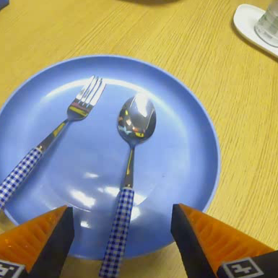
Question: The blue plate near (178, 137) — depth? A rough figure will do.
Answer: 23 cm

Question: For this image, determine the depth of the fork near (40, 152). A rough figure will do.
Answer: 19 cm

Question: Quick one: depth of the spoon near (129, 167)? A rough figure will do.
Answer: 21 cm

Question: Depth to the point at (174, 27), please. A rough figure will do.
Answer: 31 cm

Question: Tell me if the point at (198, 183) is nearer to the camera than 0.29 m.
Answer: yes

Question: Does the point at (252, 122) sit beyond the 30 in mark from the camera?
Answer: no

